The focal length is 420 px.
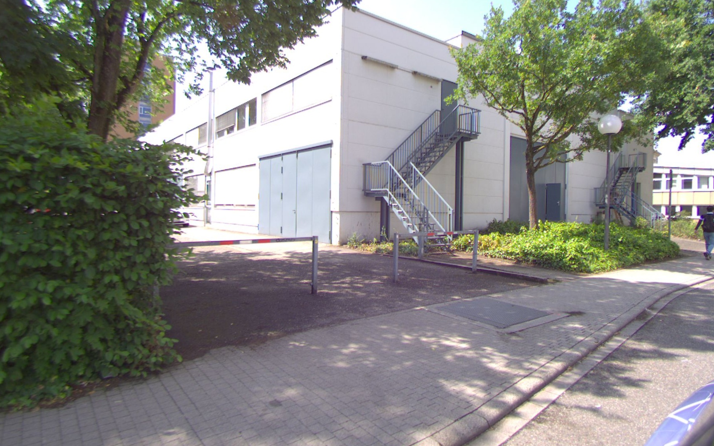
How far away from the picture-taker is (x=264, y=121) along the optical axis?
61.0ft

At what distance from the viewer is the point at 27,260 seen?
3006 mm

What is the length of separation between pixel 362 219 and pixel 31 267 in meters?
11.8

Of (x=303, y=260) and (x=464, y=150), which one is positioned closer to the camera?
(x=303, y=260)

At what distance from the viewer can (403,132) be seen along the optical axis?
50.9 feet

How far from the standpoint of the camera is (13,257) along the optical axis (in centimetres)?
303

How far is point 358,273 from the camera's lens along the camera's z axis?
873 cm

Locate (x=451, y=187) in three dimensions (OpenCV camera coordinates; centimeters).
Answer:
(392, -140, 1732)

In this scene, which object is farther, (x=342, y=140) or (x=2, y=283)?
(x=342, y=140)

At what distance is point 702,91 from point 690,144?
6083mm

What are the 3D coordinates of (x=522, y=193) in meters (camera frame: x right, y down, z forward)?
(8.18, -1.42, 20.83)

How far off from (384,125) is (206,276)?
30.5ft

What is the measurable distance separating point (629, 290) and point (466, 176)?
10965mm

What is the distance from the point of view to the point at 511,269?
32.4 ft

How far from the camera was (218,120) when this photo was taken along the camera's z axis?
2364 centimetres

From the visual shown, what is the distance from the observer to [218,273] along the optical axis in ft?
25.9

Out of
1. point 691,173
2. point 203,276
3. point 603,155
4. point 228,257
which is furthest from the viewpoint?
point 691,173

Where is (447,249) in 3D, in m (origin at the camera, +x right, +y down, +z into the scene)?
(2.71, 0.74, 12.55)

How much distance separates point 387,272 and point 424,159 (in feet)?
27.3

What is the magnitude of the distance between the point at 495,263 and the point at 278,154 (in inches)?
397

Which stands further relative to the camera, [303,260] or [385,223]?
[385,223]

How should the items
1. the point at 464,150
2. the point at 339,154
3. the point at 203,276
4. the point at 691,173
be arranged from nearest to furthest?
the point at 203,276, the point at 339,154, the point at 464,150, the point at 691,173

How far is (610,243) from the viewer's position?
11429 mm
